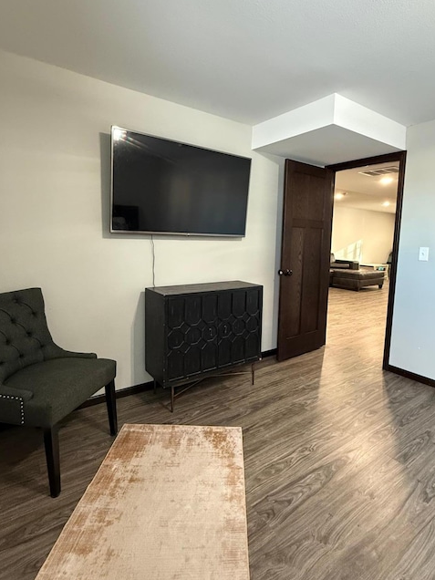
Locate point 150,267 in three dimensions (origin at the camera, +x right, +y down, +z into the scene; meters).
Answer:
(-0.56, -0.20, 2.77)

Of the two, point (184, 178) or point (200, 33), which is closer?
point (200, 33)

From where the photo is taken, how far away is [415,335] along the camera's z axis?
10.2 feet

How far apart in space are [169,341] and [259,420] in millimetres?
879

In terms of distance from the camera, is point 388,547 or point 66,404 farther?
point 66,404

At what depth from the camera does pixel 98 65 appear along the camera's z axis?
2.13m

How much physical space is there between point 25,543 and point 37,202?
1877 mm

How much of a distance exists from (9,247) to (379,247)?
424 inches

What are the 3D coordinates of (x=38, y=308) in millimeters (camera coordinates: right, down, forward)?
(-1159, 111, 2185)

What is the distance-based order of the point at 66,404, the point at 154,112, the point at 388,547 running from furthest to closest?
the point at 154,112, the point at 66,404, the point at 388,547

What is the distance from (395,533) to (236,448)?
0.88 meters

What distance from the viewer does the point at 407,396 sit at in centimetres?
285

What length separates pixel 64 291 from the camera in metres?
2.42

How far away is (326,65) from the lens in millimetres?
1953

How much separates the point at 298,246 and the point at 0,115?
2.76 m

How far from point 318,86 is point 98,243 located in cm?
199

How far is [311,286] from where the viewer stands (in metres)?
3.76

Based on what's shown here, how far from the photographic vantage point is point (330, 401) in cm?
274

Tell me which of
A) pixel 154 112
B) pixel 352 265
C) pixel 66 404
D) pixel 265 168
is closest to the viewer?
pixel 66 404

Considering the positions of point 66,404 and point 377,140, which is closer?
point 66,404

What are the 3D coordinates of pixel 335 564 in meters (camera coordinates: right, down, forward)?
(0.49, 1.12, 1.40)

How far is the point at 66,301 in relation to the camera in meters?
2.44

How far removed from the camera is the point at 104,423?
2.41 m
